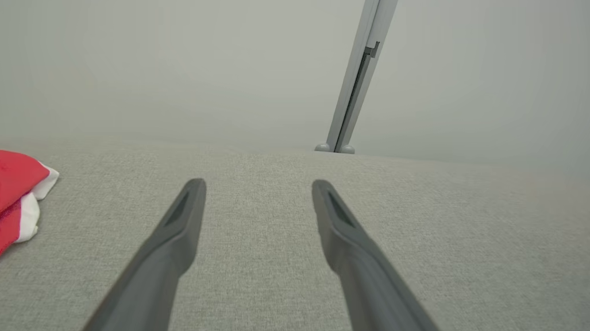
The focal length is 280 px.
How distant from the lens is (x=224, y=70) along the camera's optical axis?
61.8 cm

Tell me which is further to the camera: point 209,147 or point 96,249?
point 209,147

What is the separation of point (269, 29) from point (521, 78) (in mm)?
642

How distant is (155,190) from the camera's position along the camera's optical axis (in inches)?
11.30

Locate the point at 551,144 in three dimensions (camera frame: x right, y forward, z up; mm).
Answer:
(749, 864, 62)

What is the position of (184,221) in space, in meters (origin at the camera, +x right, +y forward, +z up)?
(-0.033, 0.079, -0.017)

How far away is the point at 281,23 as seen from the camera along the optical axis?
1.928 ft

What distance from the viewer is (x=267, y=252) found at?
0.24 meters

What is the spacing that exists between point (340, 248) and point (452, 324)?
20.0cm

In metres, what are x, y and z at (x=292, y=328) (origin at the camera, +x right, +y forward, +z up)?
(-0.002, 0.191, -0.113)

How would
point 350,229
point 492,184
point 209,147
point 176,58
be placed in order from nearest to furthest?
1. point 350,229
2. point 209,147
3. point 492,184
4. point 176,58

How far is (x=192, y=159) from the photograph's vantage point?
36.1 cm

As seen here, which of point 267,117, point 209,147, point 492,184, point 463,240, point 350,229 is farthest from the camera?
point 267,117

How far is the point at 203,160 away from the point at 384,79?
50.8 cm

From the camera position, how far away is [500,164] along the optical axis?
87.8cm

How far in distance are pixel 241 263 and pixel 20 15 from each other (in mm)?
687

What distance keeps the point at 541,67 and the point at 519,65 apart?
0.06 m

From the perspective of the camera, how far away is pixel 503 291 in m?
0.26

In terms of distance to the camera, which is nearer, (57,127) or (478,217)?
(478,217)

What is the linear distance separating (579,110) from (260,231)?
3.313ft

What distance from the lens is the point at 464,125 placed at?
79.0cm

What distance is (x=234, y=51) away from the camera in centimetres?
60.1

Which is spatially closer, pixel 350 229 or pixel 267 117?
pixel 350 229
